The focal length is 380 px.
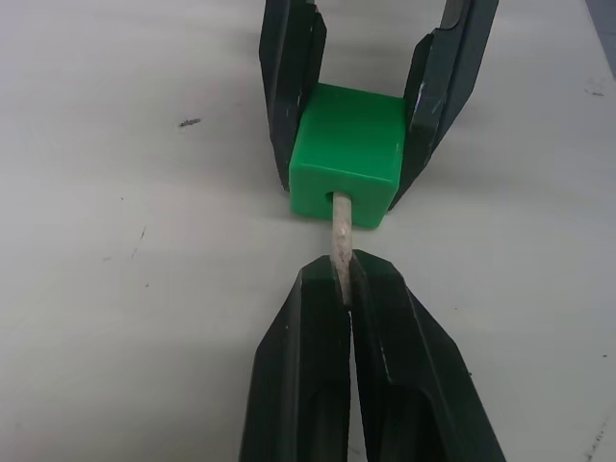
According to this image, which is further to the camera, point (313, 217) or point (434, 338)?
point (313, 217)

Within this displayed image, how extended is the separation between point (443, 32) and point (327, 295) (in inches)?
2.70

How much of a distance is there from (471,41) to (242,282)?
0.084 m

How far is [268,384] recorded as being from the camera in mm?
61

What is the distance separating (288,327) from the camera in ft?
0.227

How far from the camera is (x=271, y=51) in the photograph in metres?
0.096

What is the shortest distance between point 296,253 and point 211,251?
2.4 cm

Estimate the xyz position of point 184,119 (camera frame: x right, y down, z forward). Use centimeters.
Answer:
(-4.2, -3.7, 12.7)

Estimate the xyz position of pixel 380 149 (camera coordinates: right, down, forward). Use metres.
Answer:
(0.018, -0.020, 0.095)

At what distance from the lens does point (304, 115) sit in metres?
0.101

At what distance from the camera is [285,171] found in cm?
10.5

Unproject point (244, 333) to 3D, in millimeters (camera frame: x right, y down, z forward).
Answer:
(-16, 26, 95)

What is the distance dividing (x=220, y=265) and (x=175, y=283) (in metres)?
0.013

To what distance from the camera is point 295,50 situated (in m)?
0.092

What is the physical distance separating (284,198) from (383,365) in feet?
0.214

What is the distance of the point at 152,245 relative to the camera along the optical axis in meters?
0.107

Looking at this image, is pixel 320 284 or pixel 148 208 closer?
pixel 320 284

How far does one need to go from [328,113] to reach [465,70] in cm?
3.6

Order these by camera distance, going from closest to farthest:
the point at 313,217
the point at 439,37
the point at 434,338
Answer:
the point at 434,338 < the point at 439,37 < the point at 313,217

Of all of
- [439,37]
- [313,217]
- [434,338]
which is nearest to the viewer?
[434,338]

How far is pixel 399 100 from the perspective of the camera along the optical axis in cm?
10.3

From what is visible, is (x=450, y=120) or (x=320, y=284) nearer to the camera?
(x=320, y=284)

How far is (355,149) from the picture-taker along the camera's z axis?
0.095 m
